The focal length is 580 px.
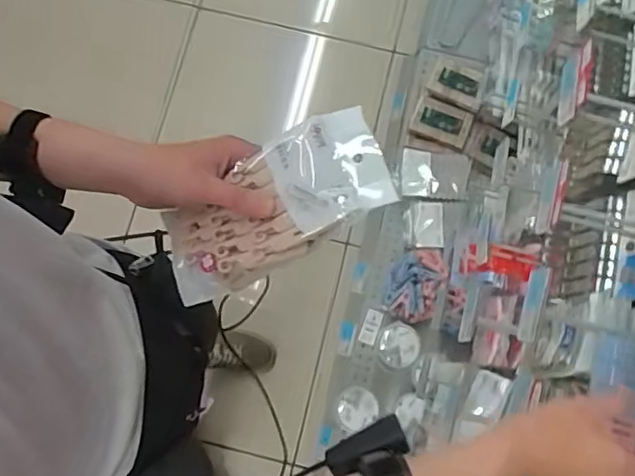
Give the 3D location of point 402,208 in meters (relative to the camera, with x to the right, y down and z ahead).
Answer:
(0.213, -0.075, 1.467)

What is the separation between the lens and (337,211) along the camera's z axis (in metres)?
0.442

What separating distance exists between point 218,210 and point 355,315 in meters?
1.003

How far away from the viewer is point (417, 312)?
138.0 centimetres

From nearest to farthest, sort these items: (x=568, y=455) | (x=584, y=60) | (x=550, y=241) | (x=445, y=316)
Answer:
(x=568, y=455) < (x=584, y=60) < (x=550, y=241) < (x=445, y=316)

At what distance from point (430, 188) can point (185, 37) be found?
0.927 m

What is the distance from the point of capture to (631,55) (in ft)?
2.642

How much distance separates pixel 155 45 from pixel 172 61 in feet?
0.237

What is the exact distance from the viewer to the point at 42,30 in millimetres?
1835

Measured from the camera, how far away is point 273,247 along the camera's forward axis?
0.466 metres

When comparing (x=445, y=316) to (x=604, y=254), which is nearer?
(x=604, y=254)

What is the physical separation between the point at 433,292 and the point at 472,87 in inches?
21.05

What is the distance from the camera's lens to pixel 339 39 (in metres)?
1.729

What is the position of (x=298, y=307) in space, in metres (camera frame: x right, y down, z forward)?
(-0.051, 0.191, 1.591)

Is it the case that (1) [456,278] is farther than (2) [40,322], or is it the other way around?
(1) [456,278]

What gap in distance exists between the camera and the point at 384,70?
66.10 inches

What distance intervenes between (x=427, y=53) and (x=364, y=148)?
1211 mm

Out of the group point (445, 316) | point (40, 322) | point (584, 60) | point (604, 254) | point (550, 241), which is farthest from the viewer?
point (445, 316)

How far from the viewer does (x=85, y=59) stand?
1.870m

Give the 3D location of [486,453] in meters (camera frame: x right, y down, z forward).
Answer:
(0.136, 0.173, 0.467)

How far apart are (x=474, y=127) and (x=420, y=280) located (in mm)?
413

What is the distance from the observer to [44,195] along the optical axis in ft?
1.657

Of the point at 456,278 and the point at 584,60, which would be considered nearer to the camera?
the point at 584,60
